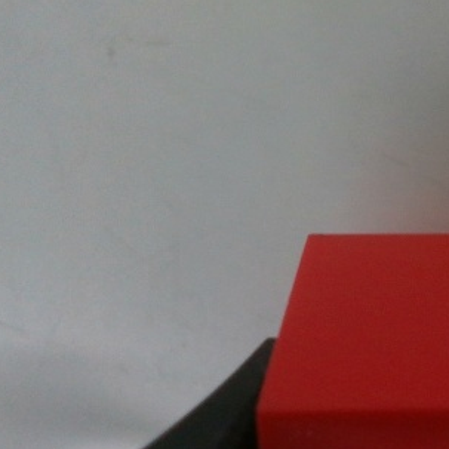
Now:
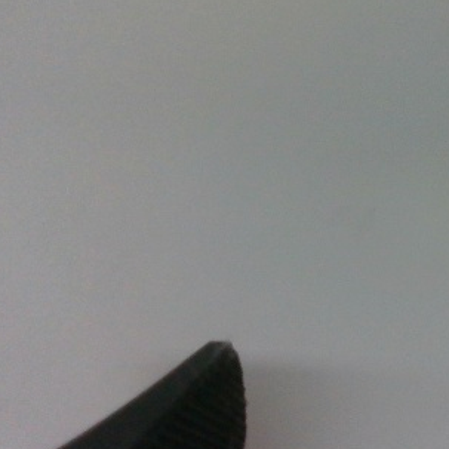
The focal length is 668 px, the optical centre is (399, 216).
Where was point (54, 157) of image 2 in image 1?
out of view
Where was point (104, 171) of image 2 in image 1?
out of view
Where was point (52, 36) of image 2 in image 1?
out of view
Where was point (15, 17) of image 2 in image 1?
out of view
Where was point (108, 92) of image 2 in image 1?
out of view
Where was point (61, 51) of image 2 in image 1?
out of view
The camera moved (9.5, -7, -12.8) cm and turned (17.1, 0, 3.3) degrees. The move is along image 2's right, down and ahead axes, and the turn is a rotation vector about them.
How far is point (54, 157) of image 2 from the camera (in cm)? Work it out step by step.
In image 1: out of view, so can't triangulate
Depth ≈ 27.2 cm
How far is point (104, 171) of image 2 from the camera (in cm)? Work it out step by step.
In image 1: out of view, so can't triangulate
Depth ≈ 27.0 cm
